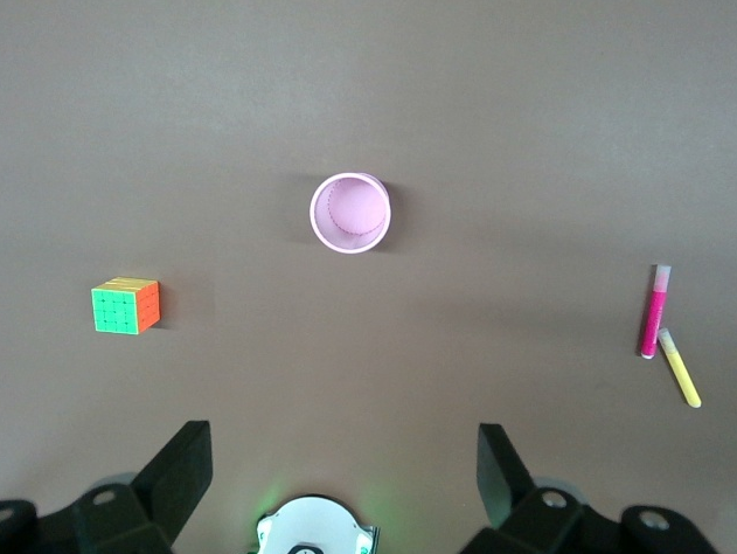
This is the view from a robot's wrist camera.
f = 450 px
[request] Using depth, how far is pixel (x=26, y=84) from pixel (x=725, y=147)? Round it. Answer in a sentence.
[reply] The straight-line distance between pixel (x=26, y=84) and pixel (x=725, y=147) is 89 centimeters.
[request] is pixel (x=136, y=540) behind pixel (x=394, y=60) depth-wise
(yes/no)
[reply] No.
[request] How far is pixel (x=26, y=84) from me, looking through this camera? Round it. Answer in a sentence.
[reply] Seen from the camera, pixel (x=26, y=84) lies at a depth of 59 centimeters.
